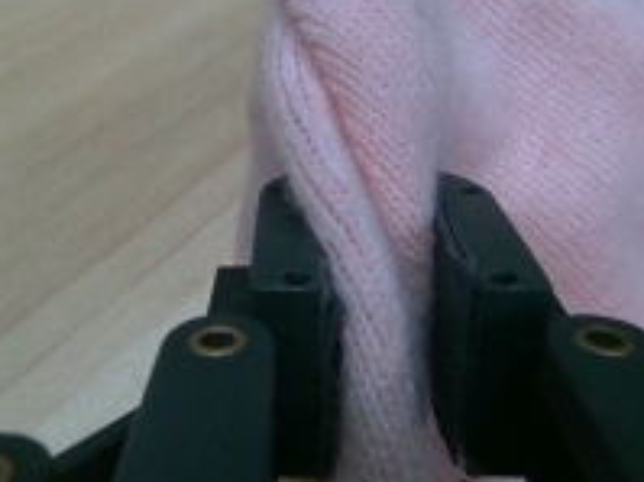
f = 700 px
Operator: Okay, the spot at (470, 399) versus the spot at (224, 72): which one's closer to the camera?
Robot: spot at (470, 399)
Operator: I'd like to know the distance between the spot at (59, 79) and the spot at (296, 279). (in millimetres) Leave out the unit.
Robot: 136
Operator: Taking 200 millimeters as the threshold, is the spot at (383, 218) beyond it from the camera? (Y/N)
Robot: N
